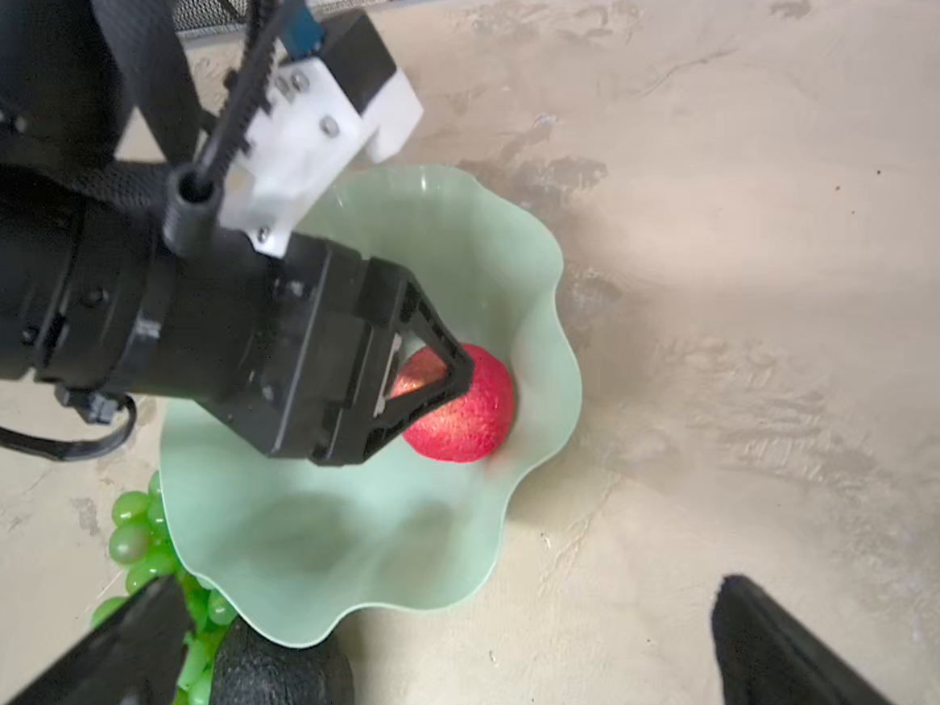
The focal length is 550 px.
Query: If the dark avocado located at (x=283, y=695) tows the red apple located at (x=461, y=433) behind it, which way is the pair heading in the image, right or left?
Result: left
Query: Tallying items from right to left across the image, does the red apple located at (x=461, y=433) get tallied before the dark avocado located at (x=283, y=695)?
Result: yes
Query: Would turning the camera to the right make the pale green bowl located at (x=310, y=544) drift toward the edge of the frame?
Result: yes
